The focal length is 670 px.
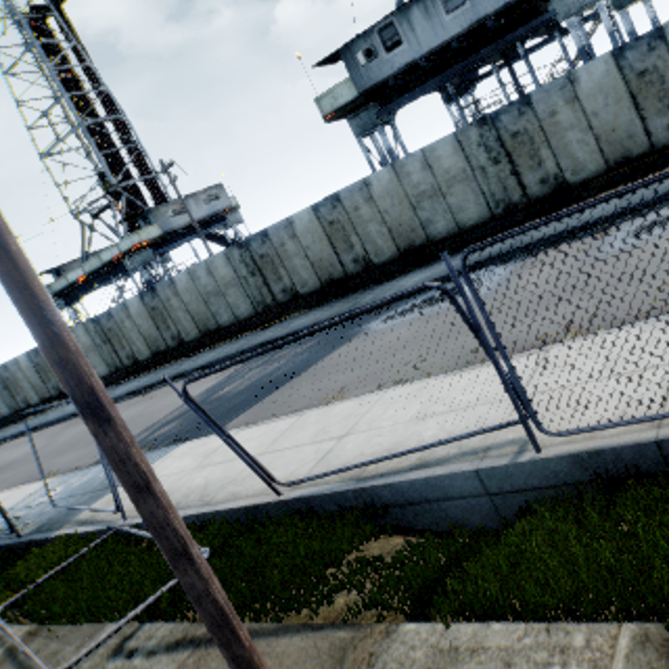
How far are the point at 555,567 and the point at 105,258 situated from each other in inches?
1708

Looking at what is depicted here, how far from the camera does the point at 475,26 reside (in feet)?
69.6

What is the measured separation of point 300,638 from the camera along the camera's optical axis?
19.0 feet

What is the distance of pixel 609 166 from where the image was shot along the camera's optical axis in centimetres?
1755

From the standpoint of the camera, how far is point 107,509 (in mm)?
11960

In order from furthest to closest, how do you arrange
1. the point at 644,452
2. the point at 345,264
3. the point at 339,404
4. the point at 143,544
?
the point at 345,264
the point at 339,404
the point at 143,544
the point at 644,452

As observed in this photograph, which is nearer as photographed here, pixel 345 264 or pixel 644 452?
pixel 644 452

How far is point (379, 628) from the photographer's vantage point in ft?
17.6

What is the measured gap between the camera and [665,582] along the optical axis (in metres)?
4.22

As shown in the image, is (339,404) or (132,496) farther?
(339,404)

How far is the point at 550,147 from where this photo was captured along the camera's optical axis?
716 inches

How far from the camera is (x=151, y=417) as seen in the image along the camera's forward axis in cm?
2121

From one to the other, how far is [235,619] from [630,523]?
3.01 m

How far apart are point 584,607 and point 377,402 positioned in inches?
247

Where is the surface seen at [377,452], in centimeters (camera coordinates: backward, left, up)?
(-873, -58, -150)

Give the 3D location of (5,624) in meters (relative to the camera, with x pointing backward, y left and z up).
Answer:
(-9.51, 4.33, -3.82)

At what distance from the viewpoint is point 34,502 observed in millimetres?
16590

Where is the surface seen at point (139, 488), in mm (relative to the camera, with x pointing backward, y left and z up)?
(-4503, 1245, -979)

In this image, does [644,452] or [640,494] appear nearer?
[640,494]

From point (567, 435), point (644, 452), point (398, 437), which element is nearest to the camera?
point (644, 452)

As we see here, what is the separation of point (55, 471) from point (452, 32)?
18625 millimetres

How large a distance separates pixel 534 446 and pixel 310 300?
62.6ft

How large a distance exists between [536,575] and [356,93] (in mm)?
22368
